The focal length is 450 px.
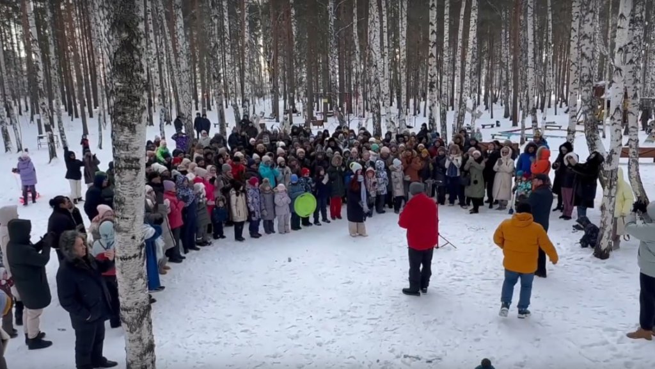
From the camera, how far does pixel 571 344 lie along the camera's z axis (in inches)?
202

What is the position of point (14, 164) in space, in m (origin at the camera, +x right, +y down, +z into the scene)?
(-12.61, -0.81, 17.98)

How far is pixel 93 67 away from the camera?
28047 mm

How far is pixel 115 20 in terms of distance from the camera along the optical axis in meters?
3.89

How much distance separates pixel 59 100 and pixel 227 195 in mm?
14639

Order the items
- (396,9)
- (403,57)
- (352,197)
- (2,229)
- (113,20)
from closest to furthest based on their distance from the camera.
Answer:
(113,20) < (2,229) < (352,197) < (403,57) < (396,9)

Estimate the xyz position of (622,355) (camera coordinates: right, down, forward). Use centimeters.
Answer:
(323, 187, 489)

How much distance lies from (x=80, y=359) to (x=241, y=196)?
4.70m

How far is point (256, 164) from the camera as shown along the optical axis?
10352 millimetres

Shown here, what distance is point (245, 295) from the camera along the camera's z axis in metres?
6.86

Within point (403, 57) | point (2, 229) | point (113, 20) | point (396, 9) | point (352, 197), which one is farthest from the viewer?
point (396, 9)

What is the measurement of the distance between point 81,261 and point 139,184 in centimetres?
120

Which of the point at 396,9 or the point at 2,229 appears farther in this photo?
the point at 396,9

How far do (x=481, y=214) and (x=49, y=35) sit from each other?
18601 mm

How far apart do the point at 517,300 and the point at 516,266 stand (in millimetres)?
984

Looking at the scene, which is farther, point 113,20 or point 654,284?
point 654,284

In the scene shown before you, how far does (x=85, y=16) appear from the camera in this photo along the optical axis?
26.5 meters

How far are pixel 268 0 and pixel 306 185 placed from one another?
67.3 feet

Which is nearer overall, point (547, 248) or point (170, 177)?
point (547, 248)

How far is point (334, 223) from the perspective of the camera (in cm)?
1027

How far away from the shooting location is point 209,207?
8.99 m

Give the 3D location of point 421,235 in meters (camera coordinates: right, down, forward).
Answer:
(1.33, 0.72, 6.30)

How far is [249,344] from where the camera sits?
5.52 meters
